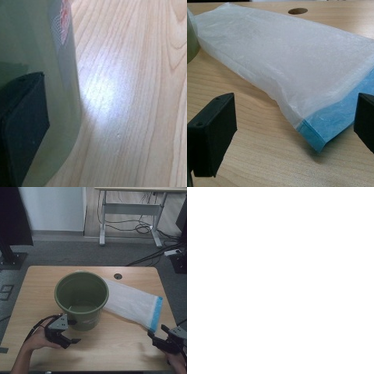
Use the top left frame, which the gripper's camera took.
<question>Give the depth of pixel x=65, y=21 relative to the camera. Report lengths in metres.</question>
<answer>~0.132 m</answer>
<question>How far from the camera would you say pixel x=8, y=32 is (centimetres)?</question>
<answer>~10.3 cm</answer>
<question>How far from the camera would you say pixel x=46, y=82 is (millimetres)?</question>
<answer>~122 mm</answer>
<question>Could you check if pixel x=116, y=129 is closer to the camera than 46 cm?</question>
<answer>yes</answer>
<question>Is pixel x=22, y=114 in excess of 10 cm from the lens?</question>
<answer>no</answer>
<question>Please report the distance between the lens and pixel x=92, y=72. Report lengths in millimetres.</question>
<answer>~237 mm</answer>
